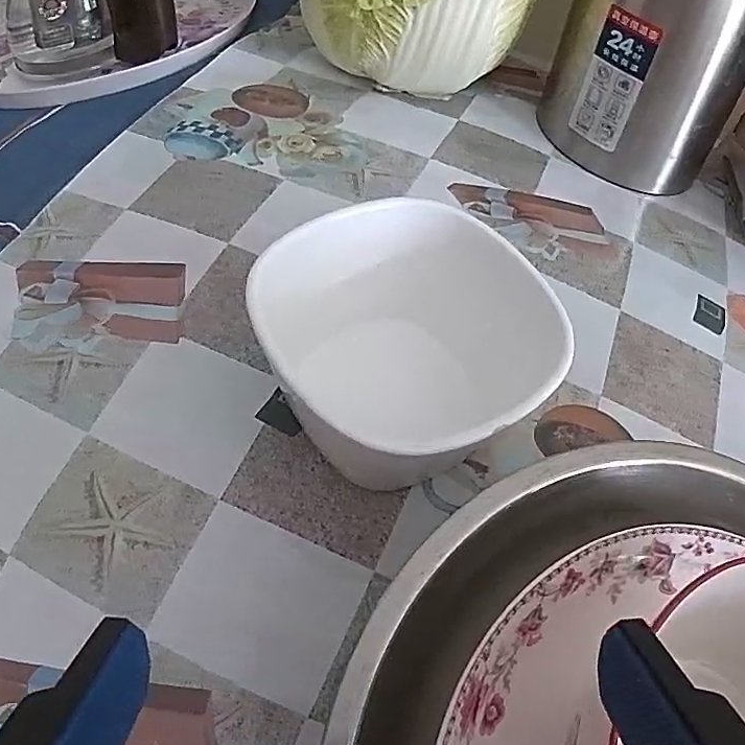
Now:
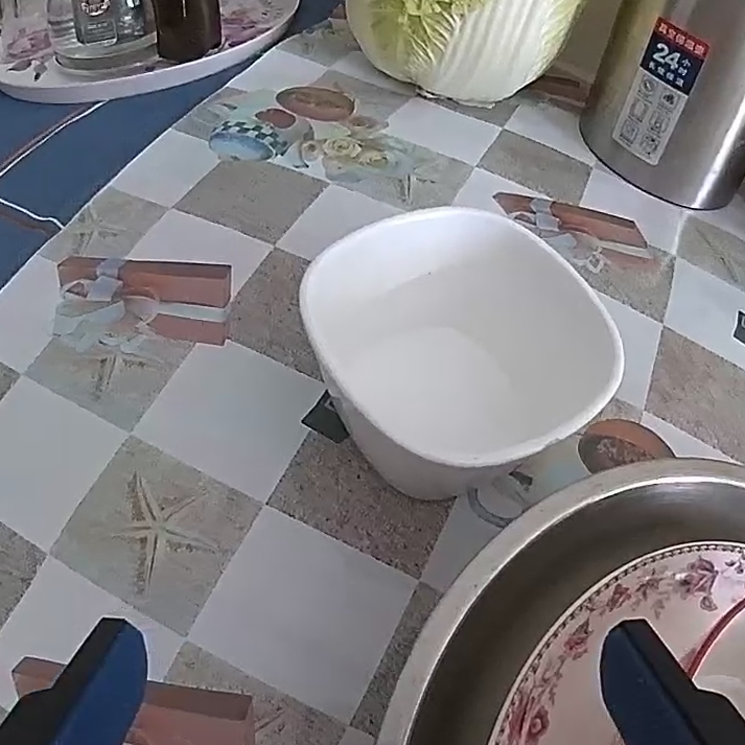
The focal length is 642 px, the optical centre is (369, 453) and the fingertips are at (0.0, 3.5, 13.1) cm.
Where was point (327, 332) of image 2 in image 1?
[275, 327]
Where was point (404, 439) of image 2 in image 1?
[351, 430]
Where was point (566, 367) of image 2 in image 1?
[516, 354]
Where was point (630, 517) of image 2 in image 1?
[583, 501]
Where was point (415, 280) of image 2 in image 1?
[364, 272]
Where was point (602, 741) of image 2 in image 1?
[559, 727]
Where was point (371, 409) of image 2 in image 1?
[318, 401]
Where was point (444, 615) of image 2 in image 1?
[391, 602]
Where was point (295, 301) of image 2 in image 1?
[244, 297]
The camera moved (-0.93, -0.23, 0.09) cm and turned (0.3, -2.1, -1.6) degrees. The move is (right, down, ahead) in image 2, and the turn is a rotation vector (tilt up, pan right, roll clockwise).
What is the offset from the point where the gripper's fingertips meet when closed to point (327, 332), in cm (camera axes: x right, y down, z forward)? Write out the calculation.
Same point in image 1: (275, 327)
Lens distortion: small
With the camera's turn undone = (275, 327) rotated by (-0.3, 2.1, 1.6) degrees = (302, 329)
Disparity in x = 302 - 327 = -25 px
Pixels from centre = 302 - 369 = -67 px
Depth = (focal length × move right - pixels from centre × move ahead) / disparity = (642 × (-0.93) - (-67) × 0.09) / (-25) = (-597.06 - (-6.03)) / (-25) = -591.03 / (-25) = 23.6 cm
Right of the camera = (x - centre x) × depth / focal length = (327 - 369) × 23.6 / 642 = -1.5 cm
Down from the camera = (y - centre y) × depth / focal length = (332 - 453) × 23.6 / 642 = -4.4 cm
Offset = (right, down, depth) - fingertips = (-1.5, -4.4, 23.6) - (0.0, 3.5, 13.1) = (-1.5, -7.9, 10.5) cm
If I closed now, would that point be between the fingertips? no
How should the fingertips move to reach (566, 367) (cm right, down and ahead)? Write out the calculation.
Same point in image 1: (516, 354)
Lens distortion: too large to triangulate
Depth ≈ 24.1 cm
Right of the camera ≈ 7.7 cm
Down from the camera ≈ -3.4 cm
Offset = (right, down, depth) - fingertips = (7.7, -3.4, 24.1) - (0.0, 3.5, 13.1) = (7.7, -6.9, 11.0) cm
If I closed now, would that point be between the fingertips? no
